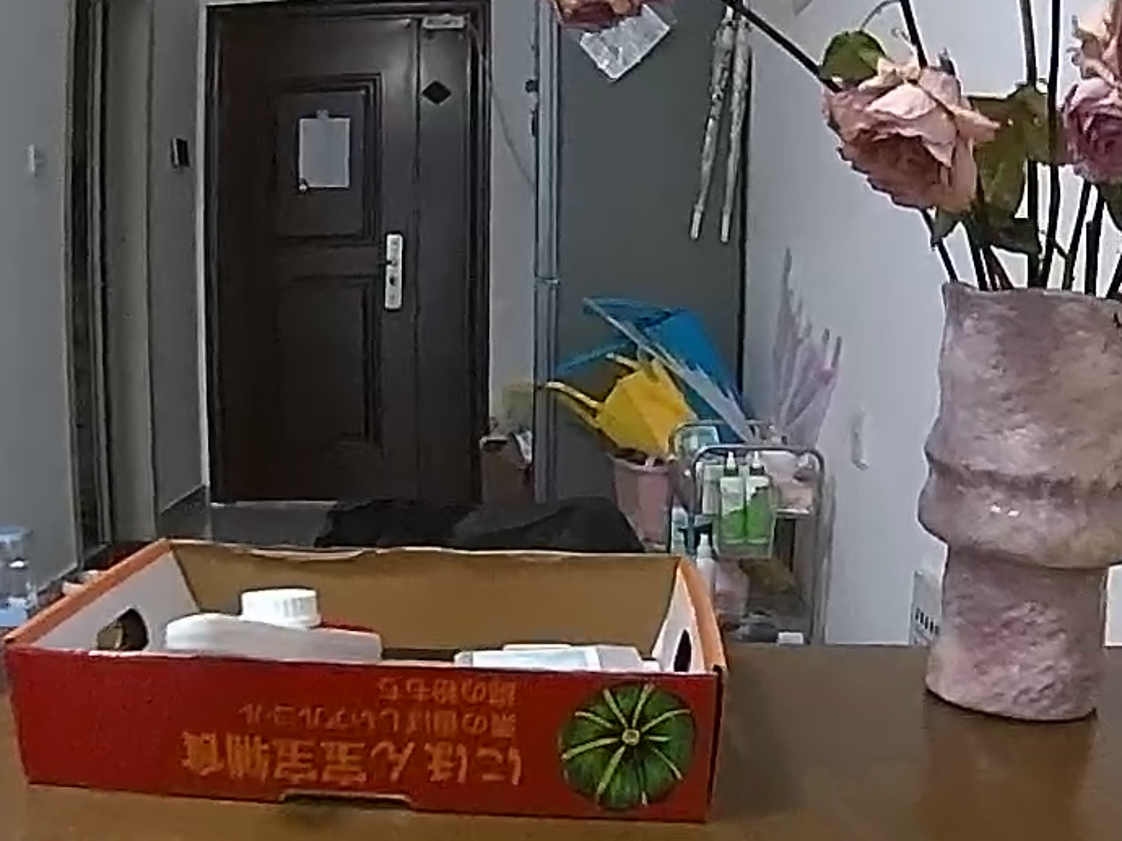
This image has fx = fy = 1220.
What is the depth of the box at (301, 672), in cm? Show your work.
Real size ≈ 32.2 cm
Opposite edges: (3, 660), (721, 691)
Size in pixels = √((721 − 3)² + (691 − 660)²) = 719 px
Depth = focal length × real size / size in pixels = 1220 × 32.2 / 719 = 54.6 cm
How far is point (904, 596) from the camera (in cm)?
170.9
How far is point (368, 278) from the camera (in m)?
4.784
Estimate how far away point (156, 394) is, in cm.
434.7
